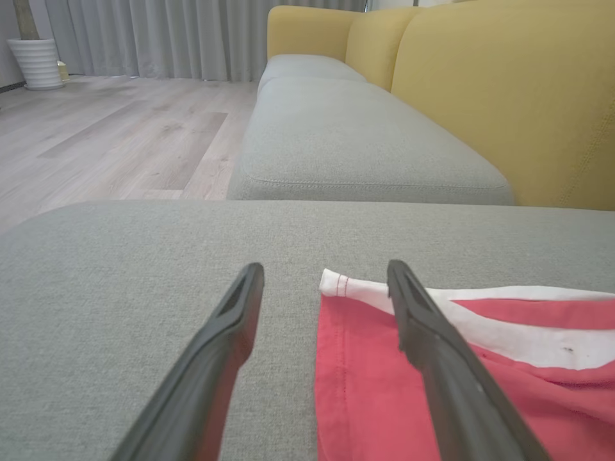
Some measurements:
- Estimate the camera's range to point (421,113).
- roughly 1.026 metres
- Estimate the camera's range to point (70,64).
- roughly 3.222 metres
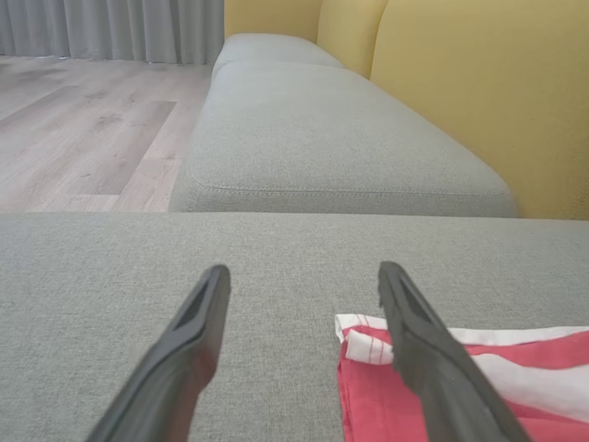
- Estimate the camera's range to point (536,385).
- roughly 0.187 metres
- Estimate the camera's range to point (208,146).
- roughly 0.637 metres
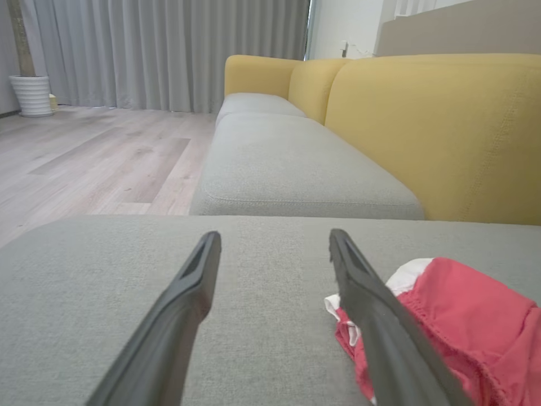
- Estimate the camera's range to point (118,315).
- roughly 0.246 metres
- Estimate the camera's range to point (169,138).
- roughly 2.301 metres
